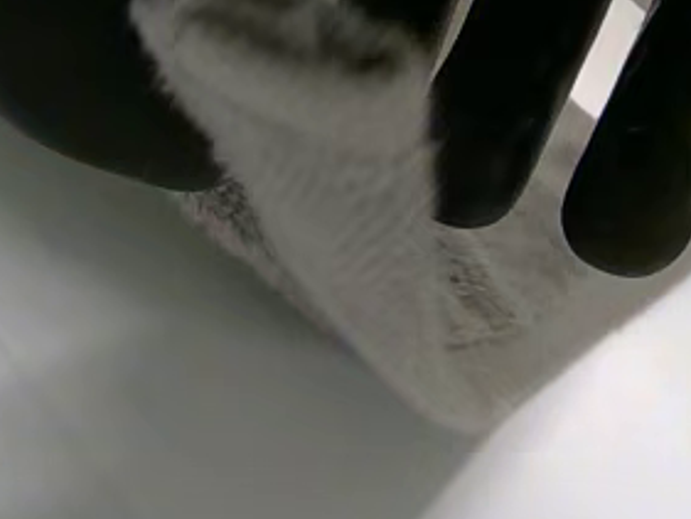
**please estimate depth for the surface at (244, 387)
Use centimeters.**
21.6 cm

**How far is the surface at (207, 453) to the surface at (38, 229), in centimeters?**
6.3 cm

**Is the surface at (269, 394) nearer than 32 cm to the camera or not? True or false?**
true

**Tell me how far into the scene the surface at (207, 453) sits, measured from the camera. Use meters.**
0.199 m

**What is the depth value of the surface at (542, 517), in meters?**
0.241 m

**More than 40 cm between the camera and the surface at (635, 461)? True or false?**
false

